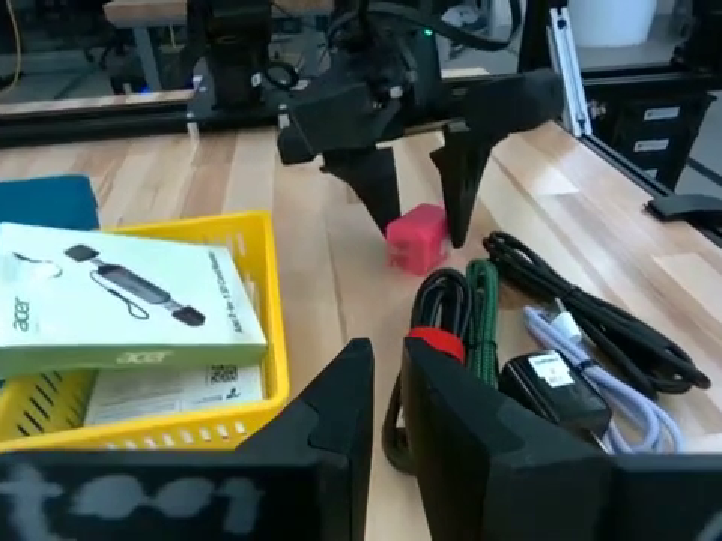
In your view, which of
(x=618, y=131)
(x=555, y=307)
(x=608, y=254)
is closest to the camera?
(x=555, y=307)

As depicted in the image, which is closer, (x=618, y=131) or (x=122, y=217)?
(x=122, y=217)

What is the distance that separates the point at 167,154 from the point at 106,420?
37.1 cm

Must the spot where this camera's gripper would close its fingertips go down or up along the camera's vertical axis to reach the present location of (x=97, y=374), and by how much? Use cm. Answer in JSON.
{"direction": "down", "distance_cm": 3.3}

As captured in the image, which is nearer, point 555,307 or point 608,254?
point 555,307

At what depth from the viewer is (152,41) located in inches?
65.77

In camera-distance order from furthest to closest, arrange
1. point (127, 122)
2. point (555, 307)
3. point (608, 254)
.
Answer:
point (127, 122), point (608, 254), point (555, 307)

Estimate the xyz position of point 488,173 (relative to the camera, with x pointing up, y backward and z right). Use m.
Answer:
(0.090, -0.458, 0.118)

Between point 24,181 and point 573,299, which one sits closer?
point 573,299

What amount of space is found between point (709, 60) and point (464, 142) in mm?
534

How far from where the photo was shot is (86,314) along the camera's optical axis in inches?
8.06

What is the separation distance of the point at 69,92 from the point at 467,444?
3.942 m

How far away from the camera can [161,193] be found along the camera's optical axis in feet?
1.465

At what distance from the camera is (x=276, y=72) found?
0.605 meters

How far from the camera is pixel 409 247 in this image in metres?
0.331

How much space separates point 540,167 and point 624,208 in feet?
0.301

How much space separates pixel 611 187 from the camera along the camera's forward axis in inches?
16.91

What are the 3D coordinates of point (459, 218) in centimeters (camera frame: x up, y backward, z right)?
(3.5, -32.7, 6.5)

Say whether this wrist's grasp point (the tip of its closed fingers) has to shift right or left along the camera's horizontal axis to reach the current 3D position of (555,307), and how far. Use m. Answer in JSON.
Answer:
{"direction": "right", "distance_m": 0.103}

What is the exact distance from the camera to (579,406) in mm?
207

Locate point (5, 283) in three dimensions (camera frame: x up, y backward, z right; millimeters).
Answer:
(-5, -200, -151)

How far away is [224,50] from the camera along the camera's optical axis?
543 mm

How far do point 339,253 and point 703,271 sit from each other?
247 mm

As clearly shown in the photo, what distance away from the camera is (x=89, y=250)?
0.783ft

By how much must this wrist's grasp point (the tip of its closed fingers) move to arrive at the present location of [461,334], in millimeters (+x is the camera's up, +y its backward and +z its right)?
(-14, -150, 46)

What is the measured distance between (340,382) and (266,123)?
0.542 metres

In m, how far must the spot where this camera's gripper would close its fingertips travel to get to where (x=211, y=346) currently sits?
0.139
